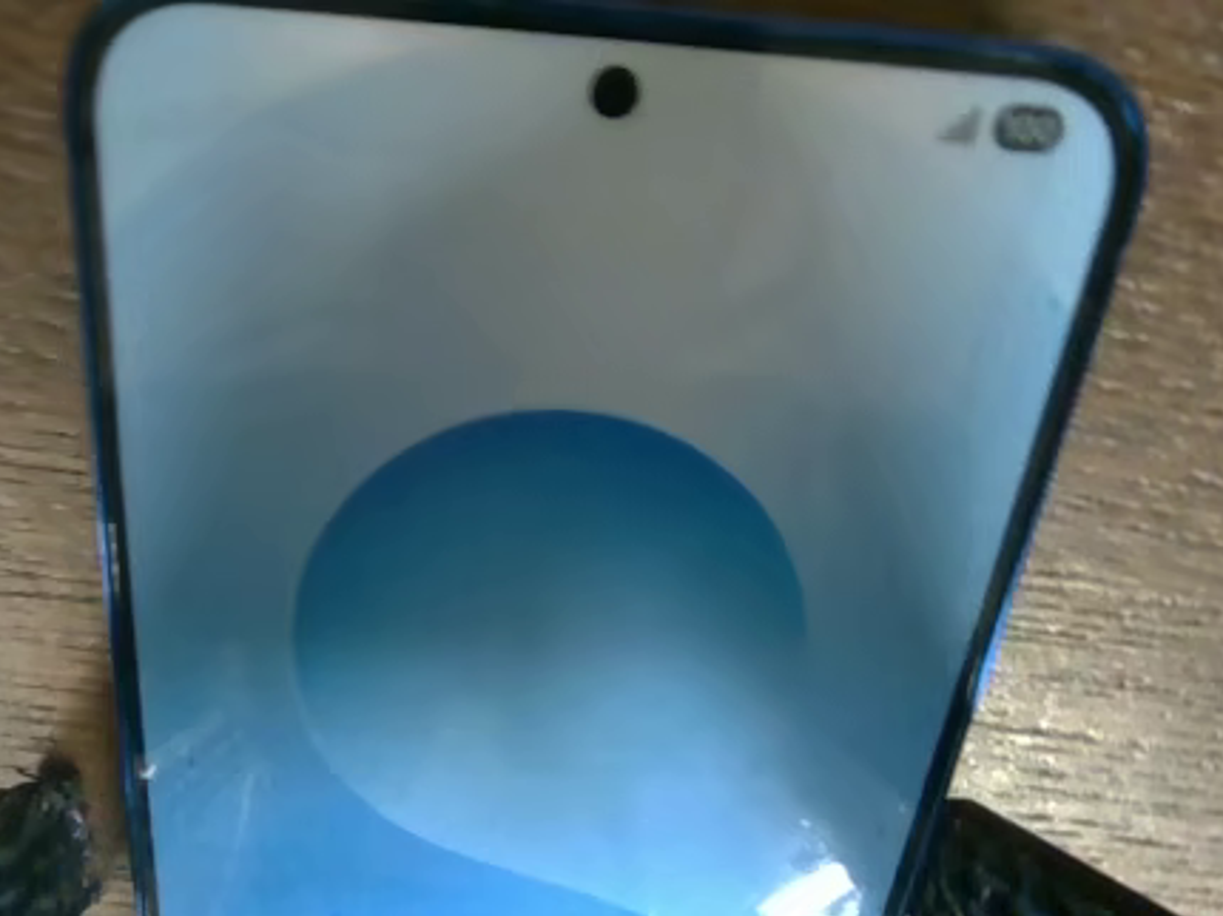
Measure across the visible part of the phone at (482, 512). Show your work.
Actual size ≈ 8.0 cm
Edge pixels: (100, 512), (1036, 512)
Size in pixels = 1036 - 100 = 936 px
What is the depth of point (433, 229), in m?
0.069
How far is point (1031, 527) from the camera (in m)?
0.080
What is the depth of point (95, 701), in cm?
9.3
